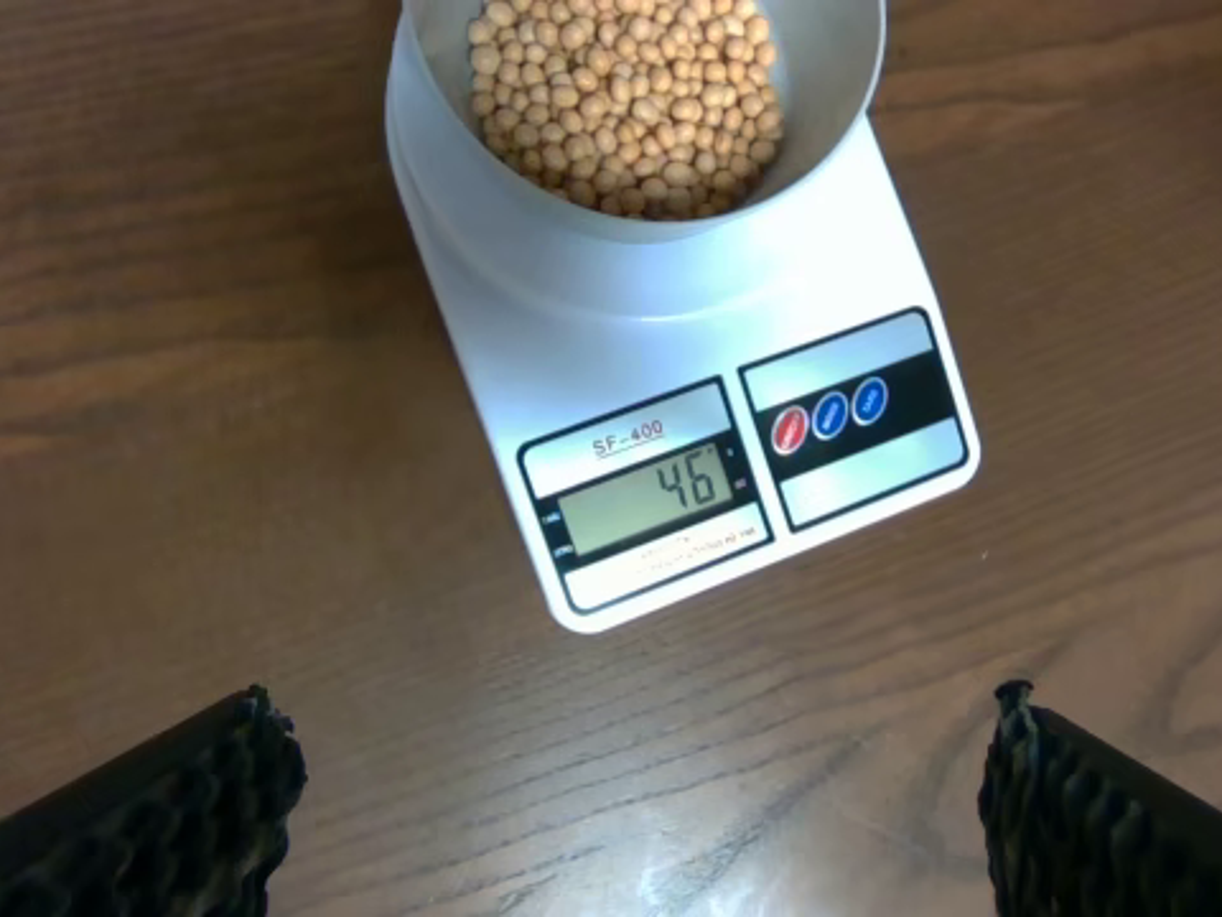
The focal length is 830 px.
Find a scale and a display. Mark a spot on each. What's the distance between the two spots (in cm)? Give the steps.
Scale: at (711, 370), depth ≈ 25.8 cm
Display: at (655, 495), depth ≈ 25.6 cm
Gap in the image plane ≈ 4.2 cm
Depth gap = 25.8 - 25.6 = 0.2 cm
Distance = sqrt(gap in the image plane^2 + depth gap^2) = sqrt(4.2^2 + 0.2^2) = 4.2 cm
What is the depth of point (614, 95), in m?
0.23
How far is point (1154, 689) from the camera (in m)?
0.30
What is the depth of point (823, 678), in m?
0.28
